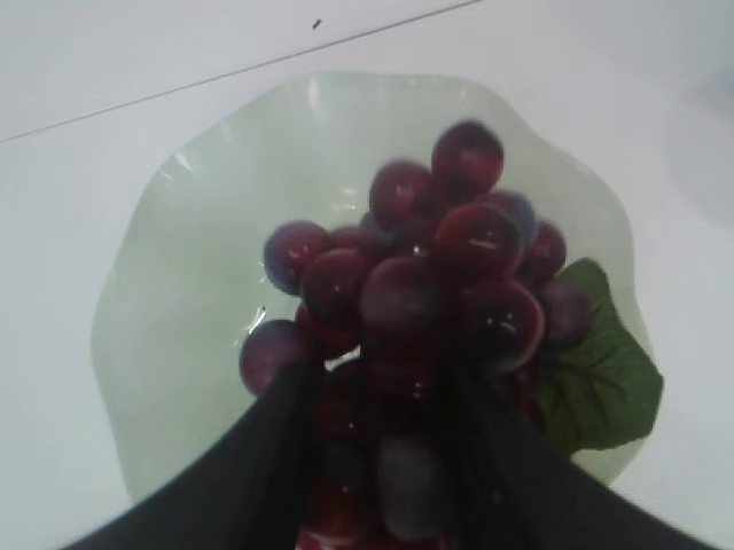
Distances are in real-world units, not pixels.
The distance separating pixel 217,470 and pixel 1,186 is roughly 318 millimetres.
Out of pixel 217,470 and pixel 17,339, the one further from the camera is pixel 17,339.
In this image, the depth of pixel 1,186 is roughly 326 millimetres.
